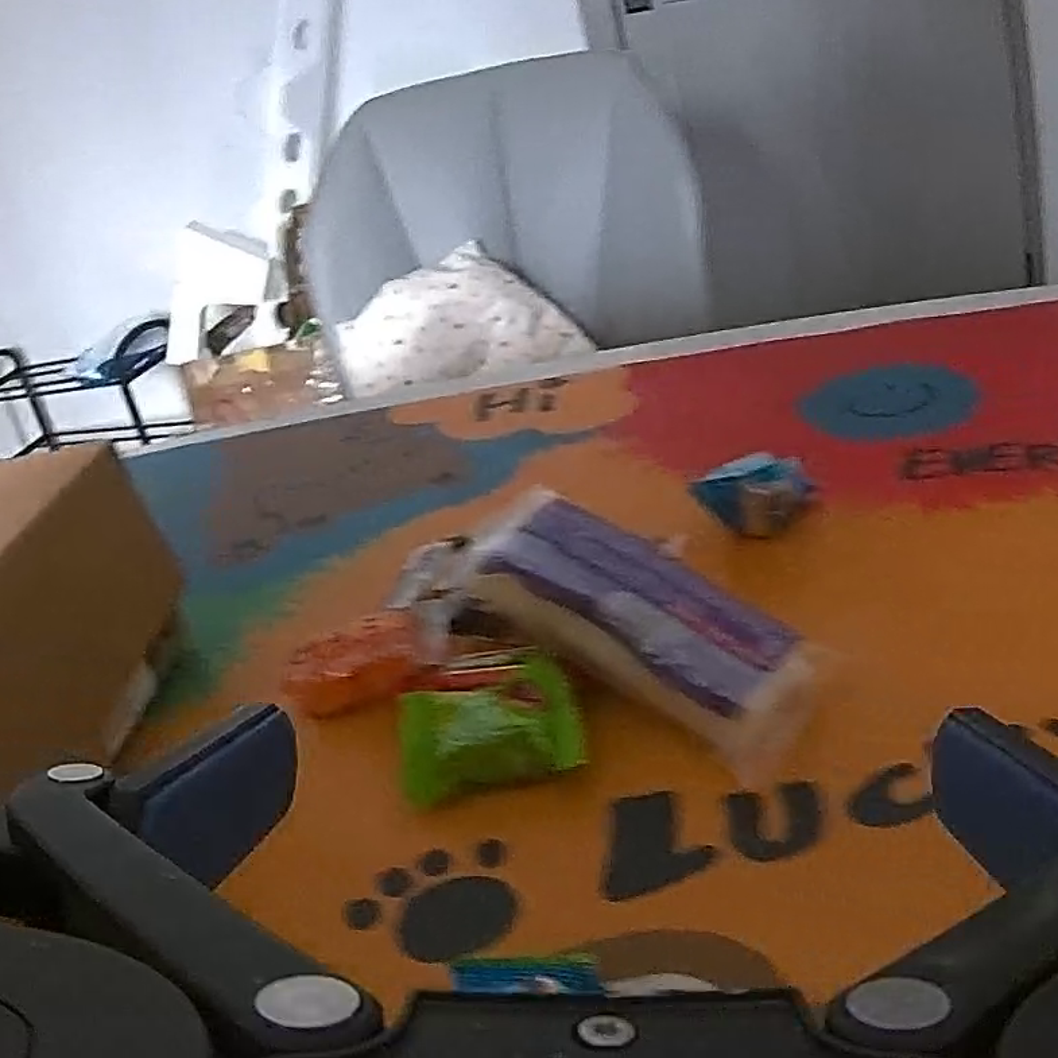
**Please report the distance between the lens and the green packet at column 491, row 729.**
31.2 cm

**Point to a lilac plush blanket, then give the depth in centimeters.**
lilac plush blanket not visible

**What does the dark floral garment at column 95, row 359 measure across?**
no dark floral garment in view

